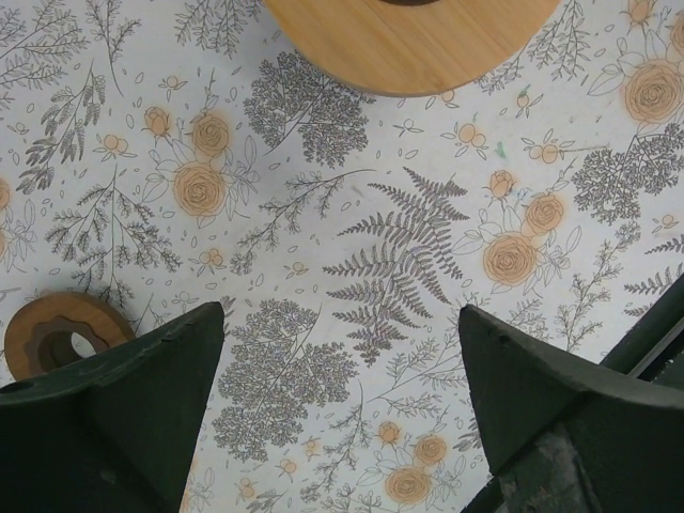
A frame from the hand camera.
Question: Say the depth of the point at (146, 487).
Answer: The depth is 93 millimetres.

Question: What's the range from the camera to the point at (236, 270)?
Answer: Maybe 322 millimetres.

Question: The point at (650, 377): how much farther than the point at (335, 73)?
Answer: Depth difference is 180 millimetres.

